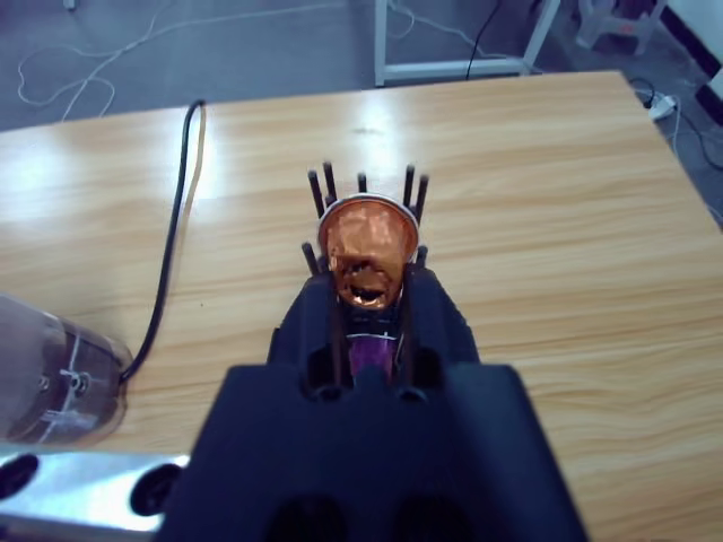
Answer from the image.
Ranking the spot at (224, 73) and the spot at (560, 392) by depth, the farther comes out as the spot at (224, 73).
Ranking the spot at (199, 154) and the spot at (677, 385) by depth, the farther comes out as the spot at (199, 154).
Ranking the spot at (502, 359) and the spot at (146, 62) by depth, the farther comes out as the spot at (146, 62).
